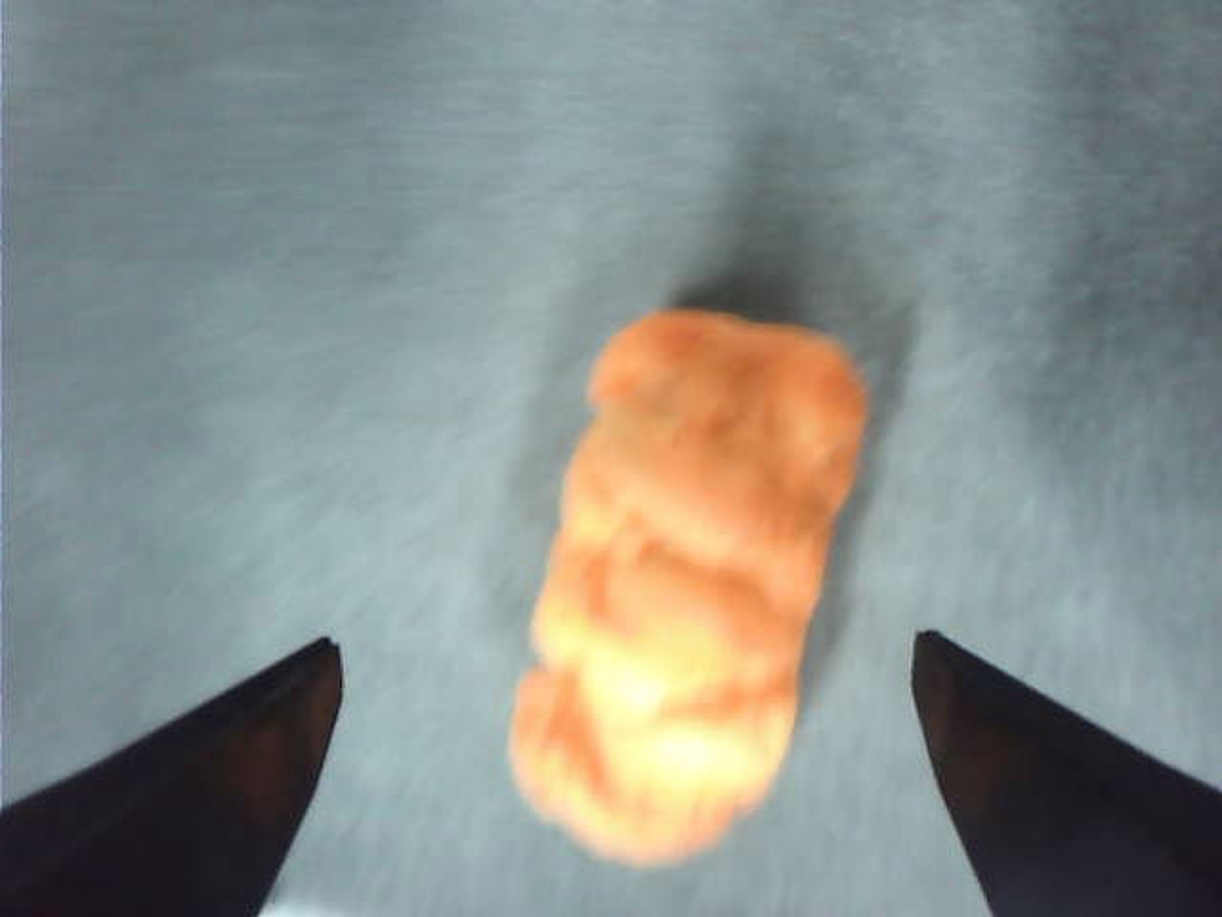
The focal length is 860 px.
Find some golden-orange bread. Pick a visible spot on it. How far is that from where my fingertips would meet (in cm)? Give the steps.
Where the fingertips would meet: at (633, 662), depth ≈ 12.3 cm
Golden-orange bread: at (715, 459), depth ≈ 16.0 cm
Ahead = object depth - fingertip depth = 16.0 - 12.3 = 3.7 cm
Right of the fingertips ≈ 1.6 cm
Down from the fingertips ≈ -2.9 cm
Distance = sqrt(ahead^2 + right^2 + down^2) = sqrt(3.7^2 + 1.6^2 + (-2.9)^2) = 5.0 cm
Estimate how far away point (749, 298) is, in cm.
19.7
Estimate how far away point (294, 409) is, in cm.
23.1
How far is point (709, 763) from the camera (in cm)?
16.0
